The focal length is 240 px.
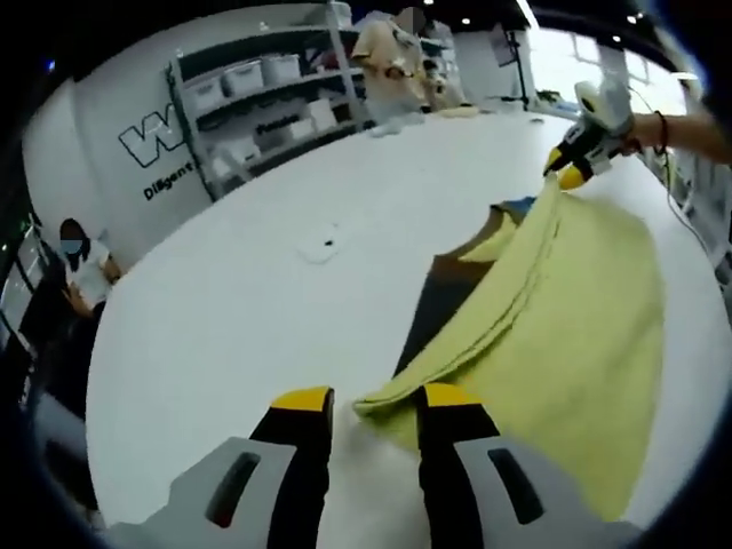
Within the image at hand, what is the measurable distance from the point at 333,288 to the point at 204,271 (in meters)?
0.23

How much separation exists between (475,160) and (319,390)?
1.509 ft

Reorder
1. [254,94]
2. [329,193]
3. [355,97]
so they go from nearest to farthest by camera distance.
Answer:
[329,193]
[254,94]
[355,97]

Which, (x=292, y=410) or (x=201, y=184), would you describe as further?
(x=201, y=184)

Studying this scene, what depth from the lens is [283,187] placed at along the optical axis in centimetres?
50.5

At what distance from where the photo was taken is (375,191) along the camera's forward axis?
354mm

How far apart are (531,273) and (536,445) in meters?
0.13

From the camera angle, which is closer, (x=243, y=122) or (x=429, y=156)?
(x=429, y=156)

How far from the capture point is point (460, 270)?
188 millimetres

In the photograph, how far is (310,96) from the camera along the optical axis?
7.150 ft

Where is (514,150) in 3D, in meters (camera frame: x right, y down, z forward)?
(0.328, -0.285, 0.437)

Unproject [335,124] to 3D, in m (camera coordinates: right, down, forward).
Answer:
(-0.346, -1.446, 2.011)

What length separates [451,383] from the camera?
4.59 inches

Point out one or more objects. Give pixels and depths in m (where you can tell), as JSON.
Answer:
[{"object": "white table", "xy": [230, 297], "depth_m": 0.232}, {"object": "person", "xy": [81, 257]}, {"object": "dark template", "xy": [440, 297], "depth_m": 0.173}, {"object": "pale yellow garment", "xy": [573, 310], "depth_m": 0.127}]

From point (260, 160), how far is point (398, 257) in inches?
72.54

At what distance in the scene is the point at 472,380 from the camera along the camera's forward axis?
0.375 feet

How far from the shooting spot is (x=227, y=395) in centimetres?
14.3

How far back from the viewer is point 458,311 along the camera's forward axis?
0.15m
